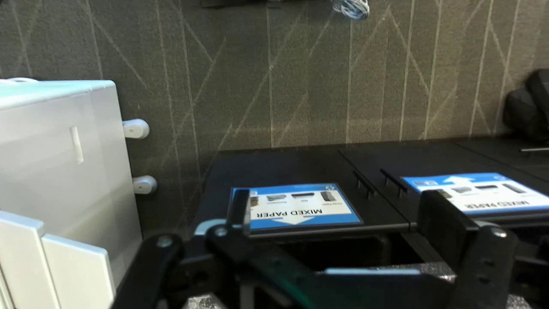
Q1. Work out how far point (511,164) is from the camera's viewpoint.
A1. About 0.969m

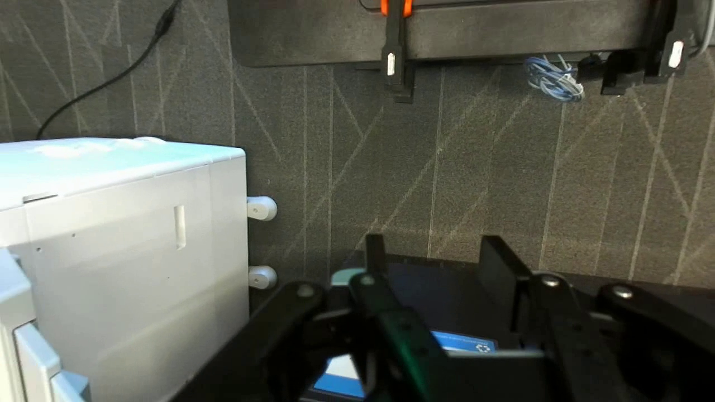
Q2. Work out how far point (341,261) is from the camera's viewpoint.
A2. About 1.279m

